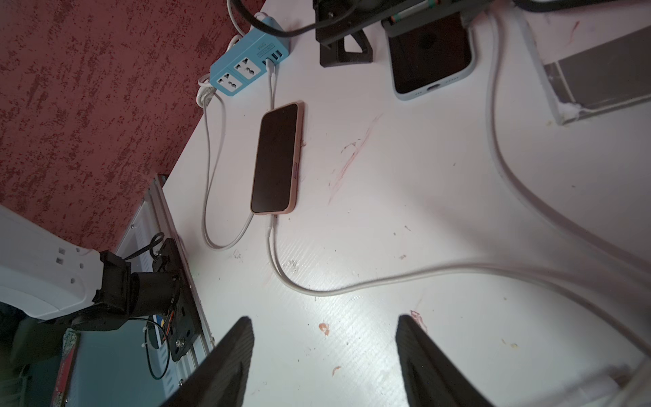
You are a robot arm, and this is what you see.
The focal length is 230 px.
true distance the spot at pixel (398, 82) to the spot at pixel (185, 298): 422 mm
nearer of the spot at pixel (398, 82) and the spot at pixel (201, 309): the spot at pixel (398, 82)
the spot at pixel (288, 338) camera depth: 258 mm
the spot at pixel (592, 393) distance from viewpoint: 134 mm
